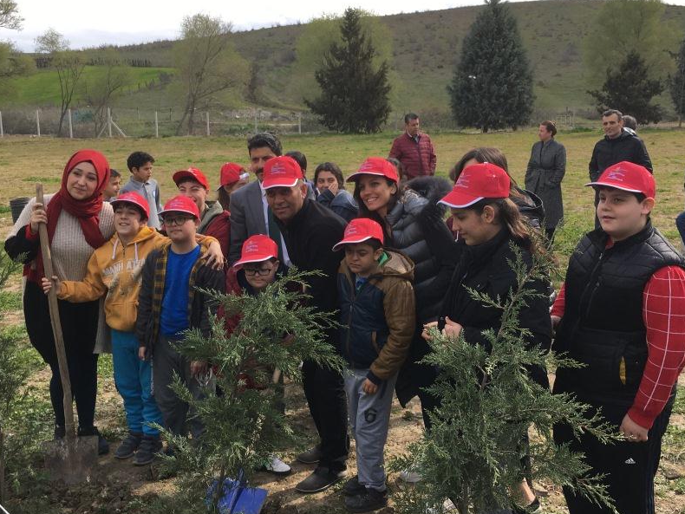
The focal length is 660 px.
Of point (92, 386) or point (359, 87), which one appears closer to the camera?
point (92, 386)

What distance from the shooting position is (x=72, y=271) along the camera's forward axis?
437cm

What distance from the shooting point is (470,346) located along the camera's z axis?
2511 millimetres

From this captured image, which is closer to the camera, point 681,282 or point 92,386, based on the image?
point 681,282

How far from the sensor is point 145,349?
4.27 meters

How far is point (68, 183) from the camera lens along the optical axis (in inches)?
165

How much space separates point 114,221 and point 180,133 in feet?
128

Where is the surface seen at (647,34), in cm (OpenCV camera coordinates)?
(2349, -1719, 5064)

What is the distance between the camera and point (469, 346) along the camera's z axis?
2488 millimetres

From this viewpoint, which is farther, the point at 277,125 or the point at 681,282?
the point at 277,125

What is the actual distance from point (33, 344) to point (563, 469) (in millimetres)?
3528

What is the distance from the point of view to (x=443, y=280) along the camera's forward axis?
377cm

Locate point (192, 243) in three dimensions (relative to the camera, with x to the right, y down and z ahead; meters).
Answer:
(-0.95, -0.08, 4.20)

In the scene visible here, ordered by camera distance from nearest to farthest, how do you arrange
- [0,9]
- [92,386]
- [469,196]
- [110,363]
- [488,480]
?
[488,480] < [469,196] < [92,386] < [110,363] < [0,9]

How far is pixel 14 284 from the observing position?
29.7ft

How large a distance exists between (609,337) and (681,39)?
55.8 meters

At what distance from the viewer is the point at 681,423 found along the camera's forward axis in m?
4.93

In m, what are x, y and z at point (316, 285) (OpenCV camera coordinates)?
(-0.15, 0.17, 3.92)

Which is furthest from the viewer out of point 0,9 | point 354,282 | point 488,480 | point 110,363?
point 0,9

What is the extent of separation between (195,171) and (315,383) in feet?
7.14

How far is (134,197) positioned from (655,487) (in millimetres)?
3769

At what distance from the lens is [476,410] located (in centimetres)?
243

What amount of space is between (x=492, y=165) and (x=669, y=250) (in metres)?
0.83
